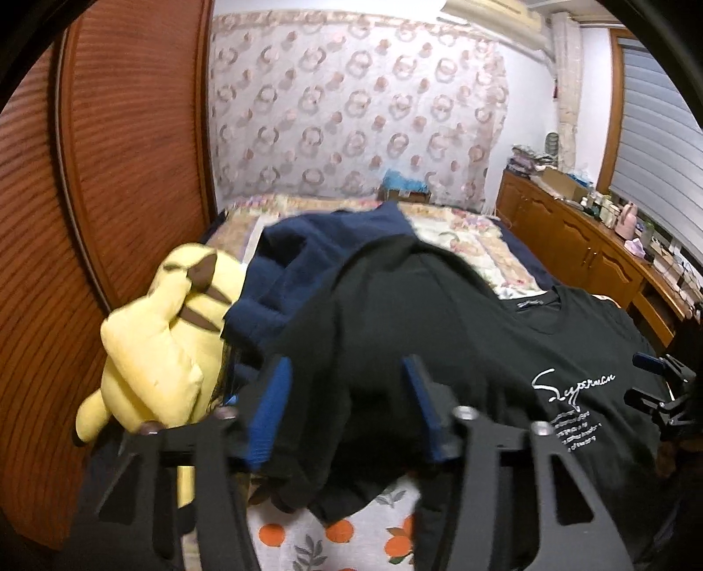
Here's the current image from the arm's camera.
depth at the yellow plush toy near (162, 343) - 284 mm.
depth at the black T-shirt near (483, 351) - 161 mm.
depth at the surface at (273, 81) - 1311 mm.
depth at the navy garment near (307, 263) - 191 mm.
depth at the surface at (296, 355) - 127 mm.
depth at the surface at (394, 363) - 138 mm.
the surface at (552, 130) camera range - 1437 mm.
